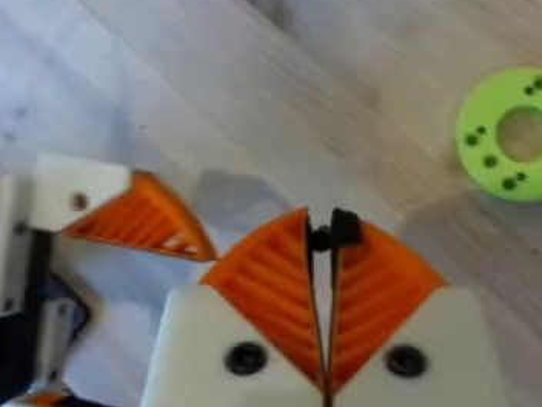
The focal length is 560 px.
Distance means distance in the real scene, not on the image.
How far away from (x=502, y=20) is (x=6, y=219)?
13.23 inches

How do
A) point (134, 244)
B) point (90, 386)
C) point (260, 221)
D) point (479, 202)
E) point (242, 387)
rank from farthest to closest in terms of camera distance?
1. point (90, 386)
2. point (260, 221)
3. point (479, 202)
4. point (134, 244)
5. point (242, 387)

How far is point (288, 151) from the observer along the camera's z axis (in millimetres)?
437

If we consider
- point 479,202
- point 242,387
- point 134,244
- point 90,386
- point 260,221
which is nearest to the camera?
point 242,387

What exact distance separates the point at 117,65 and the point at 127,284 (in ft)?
0.60

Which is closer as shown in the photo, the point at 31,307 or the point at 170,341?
the point at 170,341

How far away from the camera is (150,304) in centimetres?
47.9

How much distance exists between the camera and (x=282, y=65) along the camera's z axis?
43.7 cm

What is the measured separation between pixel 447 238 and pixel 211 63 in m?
0.23

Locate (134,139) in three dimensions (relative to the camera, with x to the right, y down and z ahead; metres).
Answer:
(-0.112, -0.053, 0.479)

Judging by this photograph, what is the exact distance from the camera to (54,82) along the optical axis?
1.647 feet

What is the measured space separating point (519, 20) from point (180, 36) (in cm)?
25.7

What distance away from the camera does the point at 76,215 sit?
28.9 cm

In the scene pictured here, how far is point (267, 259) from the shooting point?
0.18 meters

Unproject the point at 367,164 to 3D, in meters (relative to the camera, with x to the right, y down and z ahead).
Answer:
(0.072, -0.029, 0.418)

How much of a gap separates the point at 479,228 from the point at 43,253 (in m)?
0.28

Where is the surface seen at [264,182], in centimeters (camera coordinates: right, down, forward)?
(-0.5, -1.6, 44.4)

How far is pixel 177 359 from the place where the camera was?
145mm

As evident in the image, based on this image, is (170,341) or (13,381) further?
(13,381)

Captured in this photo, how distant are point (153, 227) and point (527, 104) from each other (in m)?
0.25

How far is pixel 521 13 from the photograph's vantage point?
38.4cm

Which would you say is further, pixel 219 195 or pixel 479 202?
pixel 219 195

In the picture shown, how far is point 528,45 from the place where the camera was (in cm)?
38.3
